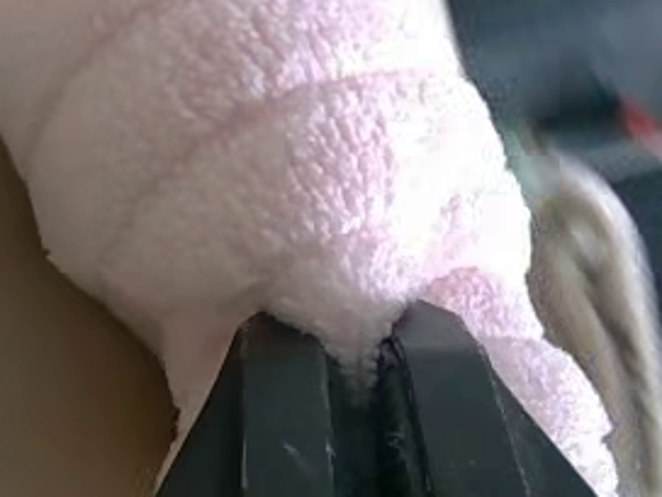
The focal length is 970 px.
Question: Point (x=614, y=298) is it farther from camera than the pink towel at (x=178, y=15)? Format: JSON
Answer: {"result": true}

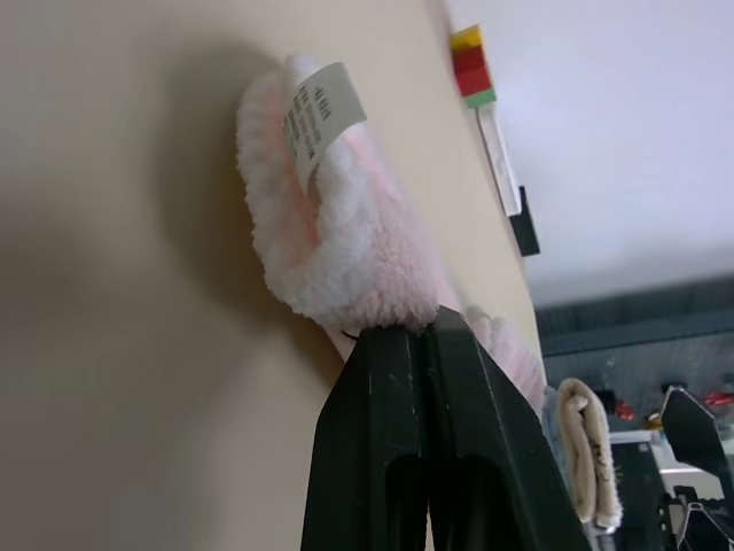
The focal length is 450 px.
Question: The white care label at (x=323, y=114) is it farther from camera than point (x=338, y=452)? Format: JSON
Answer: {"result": true}

